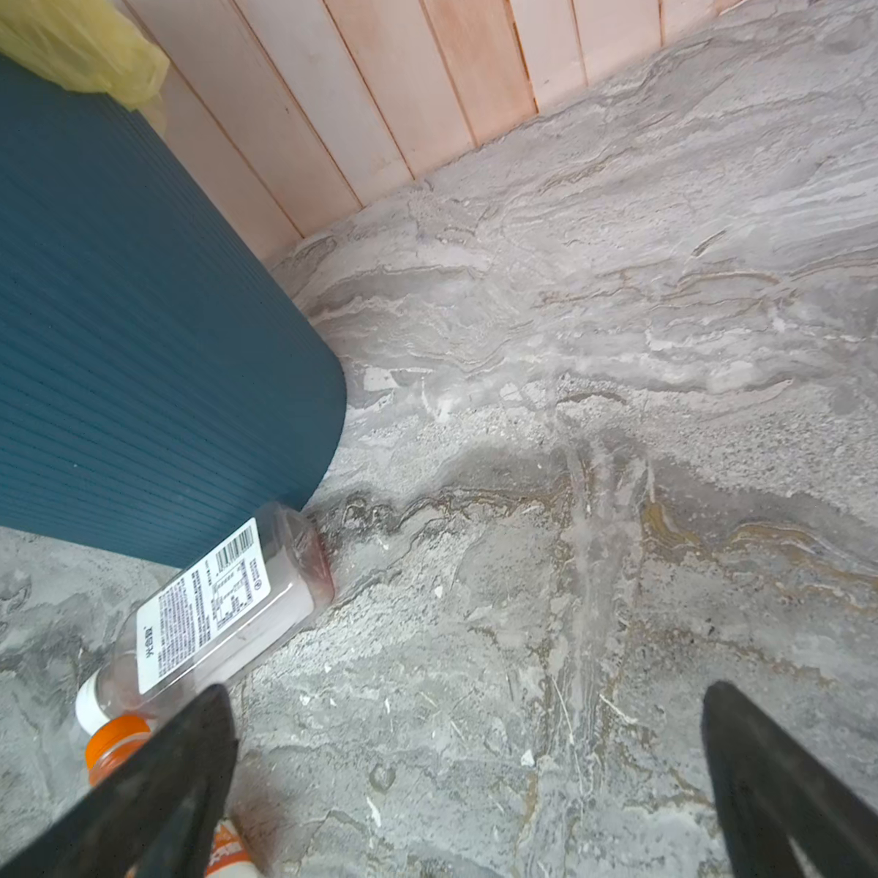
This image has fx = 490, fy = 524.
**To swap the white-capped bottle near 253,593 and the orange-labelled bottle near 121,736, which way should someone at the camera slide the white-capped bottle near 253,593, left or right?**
left

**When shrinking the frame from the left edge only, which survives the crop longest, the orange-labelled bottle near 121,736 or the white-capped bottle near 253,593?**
the white-capped bottle

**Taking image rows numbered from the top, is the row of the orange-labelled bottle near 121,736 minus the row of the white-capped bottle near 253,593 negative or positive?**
positive

